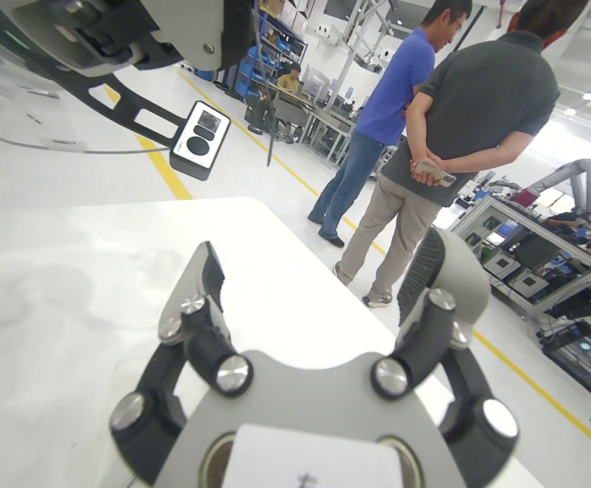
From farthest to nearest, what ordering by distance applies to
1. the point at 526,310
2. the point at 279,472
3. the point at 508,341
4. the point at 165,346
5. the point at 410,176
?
the point at 526,310 > the point at 508,341 > the point at 410,176 > the point at 165,346 > the point at 279,472

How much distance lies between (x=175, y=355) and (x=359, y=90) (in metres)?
5.664

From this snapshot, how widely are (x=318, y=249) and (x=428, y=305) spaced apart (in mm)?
1679

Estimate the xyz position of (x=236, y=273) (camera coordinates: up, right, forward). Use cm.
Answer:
(-5.1, -10.5, 39.5)

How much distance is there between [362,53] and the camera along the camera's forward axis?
3669 millimetres

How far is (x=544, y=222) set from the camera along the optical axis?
2.165m

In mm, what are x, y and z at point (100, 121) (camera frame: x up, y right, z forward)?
(1020, -1595, 1783)

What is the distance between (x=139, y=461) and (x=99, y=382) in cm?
24.8

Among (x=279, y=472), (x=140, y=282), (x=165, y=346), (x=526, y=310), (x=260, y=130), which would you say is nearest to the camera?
(x=279, y=472)

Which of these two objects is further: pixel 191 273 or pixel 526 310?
pixel 526 310

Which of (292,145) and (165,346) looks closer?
(165,346)

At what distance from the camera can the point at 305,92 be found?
142.35 inches

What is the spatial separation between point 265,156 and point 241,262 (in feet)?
8.848

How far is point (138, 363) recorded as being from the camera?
25.4 centimetres

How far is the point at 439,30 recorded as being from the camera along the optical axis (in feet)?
3.129

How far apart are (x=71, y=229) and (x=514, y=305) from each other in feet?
13.188

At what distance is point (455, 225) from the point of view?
101.73 inches

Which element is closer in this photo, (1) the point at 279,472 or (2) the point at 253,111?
(1) the point at 279,472

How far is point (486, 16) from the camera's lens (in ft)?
10.201

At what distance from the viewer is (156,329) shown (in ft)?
0.930

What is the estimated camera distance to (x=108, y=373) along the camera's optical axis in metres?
0.240

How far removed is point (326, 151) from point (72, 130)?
11.525ft

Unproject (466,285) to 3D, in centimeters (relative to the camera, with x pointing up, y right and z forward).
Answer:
(-1.5, 6.3, 7.2)
